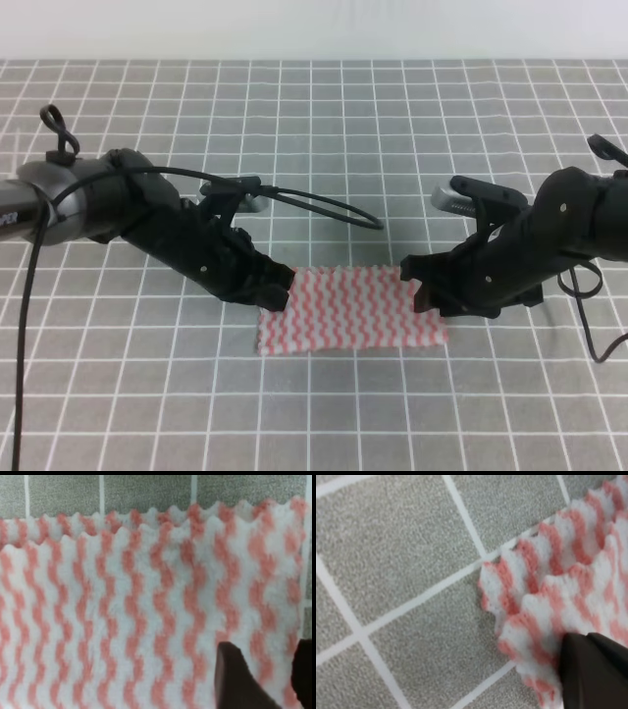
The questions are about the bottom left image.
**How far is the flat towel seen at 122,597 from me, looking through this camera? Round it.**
0.15m

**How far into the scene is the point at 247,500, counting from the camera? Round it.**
0.13m

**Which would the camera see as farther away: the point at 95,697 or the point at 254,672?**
the point at 95,697

